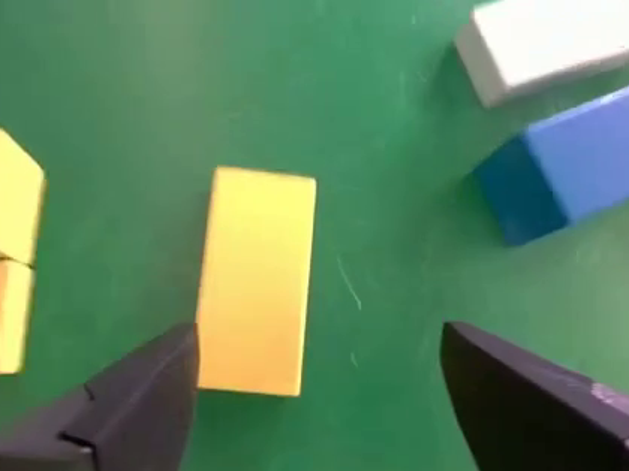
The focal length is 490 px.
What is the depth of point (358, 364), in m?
0.140
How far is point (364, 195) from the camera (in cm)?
15.0
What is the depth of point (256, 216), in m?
0.125
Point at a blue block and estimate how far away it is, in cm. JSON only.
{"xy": [620, 144], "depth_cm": 13.1}
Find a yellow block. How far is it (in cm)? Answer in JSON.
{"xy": [253, 286], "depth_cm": 12.1}
